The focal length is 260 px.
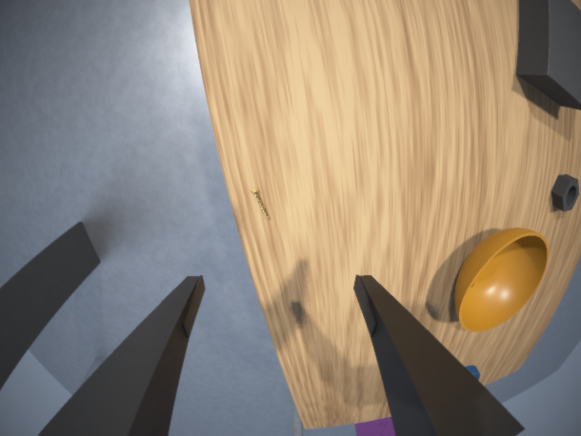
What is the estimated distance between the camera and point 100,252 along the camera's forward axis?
4.448 feet

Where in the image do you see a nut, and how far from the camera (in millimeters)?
(562, 190), 182 millimeters

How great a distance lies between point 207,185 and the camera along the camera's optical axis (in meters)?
1.183

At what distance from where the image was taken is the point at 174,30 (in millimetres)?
875

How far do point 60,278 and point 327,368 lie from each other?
148.1 centimetres

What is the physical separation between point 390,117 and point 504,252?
207mm

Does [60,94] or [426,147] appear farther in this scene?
[60,94]

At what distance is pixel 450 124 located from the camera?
17.9 centimetres

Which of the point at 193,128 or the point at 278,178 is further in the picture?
the point at 193,128

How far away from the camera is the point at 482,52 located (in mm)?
150

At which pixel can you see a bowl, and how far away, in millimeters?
(500, 278), 237 millimeters

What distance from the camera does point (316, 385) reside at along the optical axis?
0.325 metres

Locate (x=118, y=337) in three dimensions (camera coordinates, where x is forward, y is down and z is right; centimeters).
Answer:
(171.4, 99.5, -143.5)

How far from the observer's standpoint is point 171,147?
1103 mm

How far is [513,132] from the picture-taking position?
0.177m

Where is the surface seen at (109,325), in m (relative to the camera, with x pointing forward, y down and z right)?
(1.654, 0.863, -1.466)

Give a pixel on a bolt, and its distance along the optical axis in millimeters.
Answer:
(259,201), 205 millimeters

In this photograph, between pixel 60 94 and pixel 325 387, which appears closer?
pixel 325 387

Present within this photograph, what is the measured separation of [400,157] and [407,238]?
0.247 ft

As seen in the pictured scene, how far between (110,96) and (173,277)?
1056 mm
